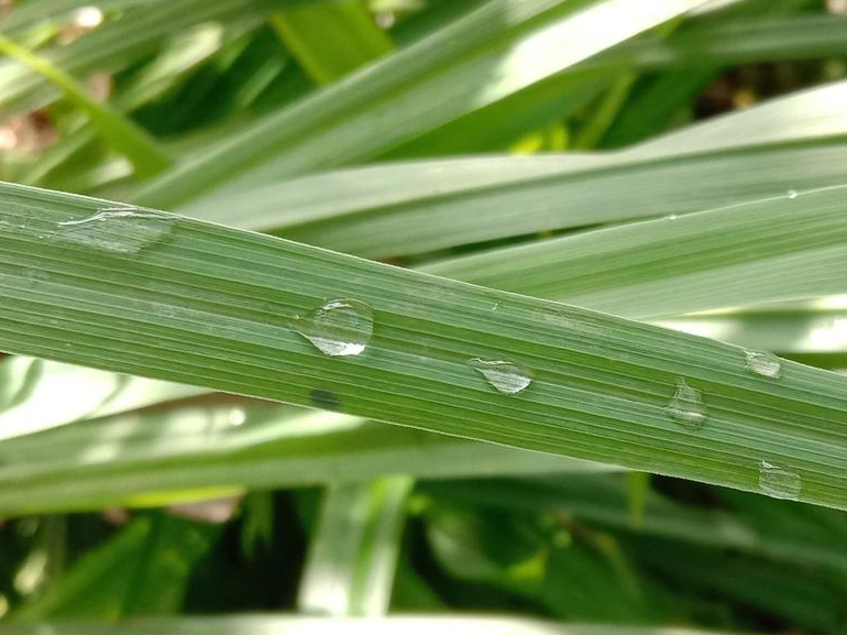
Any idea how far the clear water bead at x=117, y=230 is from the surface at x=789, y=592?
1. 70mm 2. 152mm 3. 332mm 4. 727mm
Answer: 2
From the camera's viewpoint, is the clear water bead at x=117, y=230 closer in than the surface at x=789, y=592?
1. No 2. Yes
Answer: 2
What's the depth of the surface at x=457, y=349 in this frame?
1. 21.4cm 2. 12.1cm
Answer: 2
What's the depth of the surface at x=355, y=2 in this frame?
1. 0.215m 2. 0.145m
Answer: 1
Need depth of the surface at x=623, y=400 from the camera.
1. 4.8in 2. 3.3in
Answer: 1
